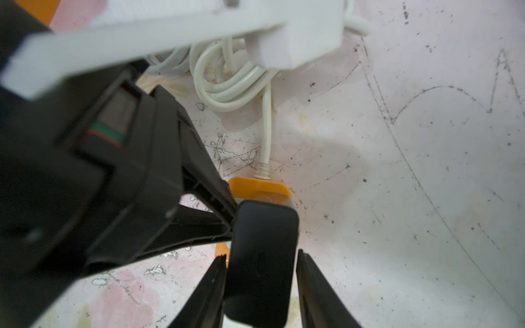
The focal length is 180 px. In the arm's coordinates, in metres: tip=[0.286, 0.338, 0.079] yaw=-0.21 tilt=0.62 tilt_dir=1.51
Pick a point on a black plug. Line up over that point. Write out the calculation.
Black plug: pixel (261, 261)
Going straight down, the gripper lands at: (261, 265)
Offset right in the picture ≈ 0.002 m
Offset up in the picture ≈ 0.006 m
Picture right, in the arm's axes = (cos(yaw), sin(yaw)) = (cos(-0.21), sin(-0.21)) = (0.978, -0.208)
Picture up, in the arm's axes = (-sin(yaw), cos(yaw)) = (0.208, 0.978)
Move = offset right × picture right + offset up × picture up = 0.002 × (0.978, -0.208) + 0.006 × (0.208, 0.978) = (0.003, 0.005) m
Goal = tip + move = (0.286, 0.338) + (0.003, 0.005) = (0.289, 0.343) m
Length of the move = √(0.003² + 0.005²) = 0.006 m
Lined up to begin with (within 0.02 m)? 0.006 < 0.02, so yes
